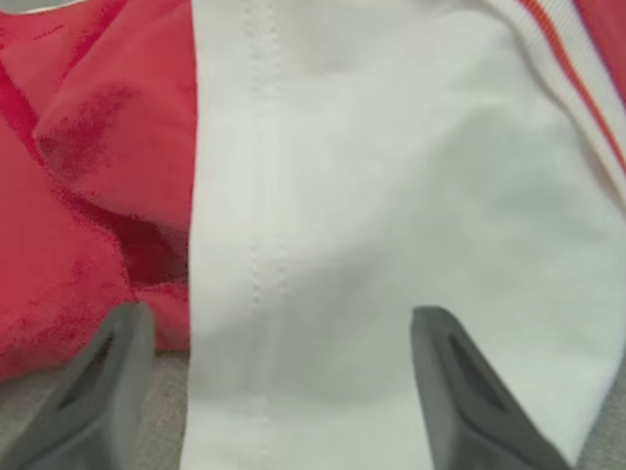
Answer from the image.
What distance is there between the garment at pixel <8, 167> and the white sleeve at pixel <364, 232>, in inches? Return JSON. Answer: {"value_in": 3.8}
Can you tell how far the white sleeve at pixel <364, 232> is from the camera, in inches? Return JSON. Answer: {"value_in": 5.0}
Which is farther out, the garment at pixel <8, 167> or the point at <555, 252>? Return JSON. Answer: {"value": "garment at pixel <8, 167>"}
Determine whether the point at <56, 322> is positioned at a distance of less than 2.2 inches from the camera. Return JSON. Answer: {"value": false}
